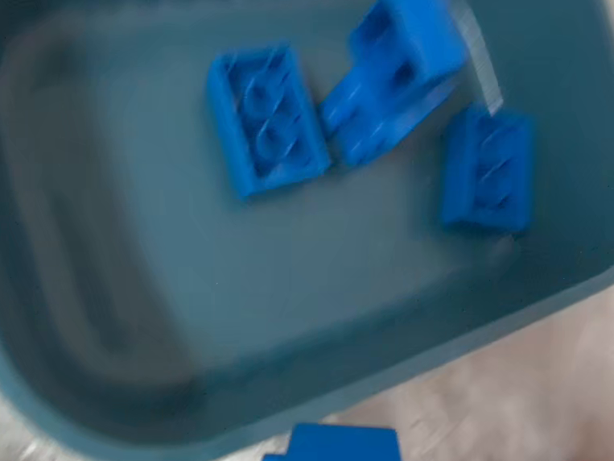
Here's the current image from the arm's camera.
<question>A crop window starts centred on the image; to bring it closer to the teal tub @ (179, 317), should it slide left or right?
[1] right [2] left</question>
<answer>[2] left</answer>
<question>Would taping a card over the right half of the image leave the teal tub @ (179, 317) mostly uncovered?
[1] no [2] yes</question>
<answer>[2] yes</answer>
